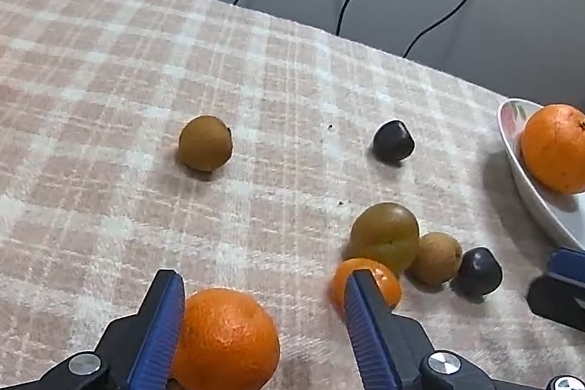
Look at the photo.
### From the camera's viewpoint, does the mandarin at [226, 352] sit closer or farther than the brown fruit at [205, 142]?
Closer.

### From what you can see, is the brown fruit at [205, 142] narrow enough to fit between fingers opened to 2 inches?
Yes.

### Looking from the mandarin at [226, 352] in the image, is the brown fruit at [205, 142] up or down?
Up.

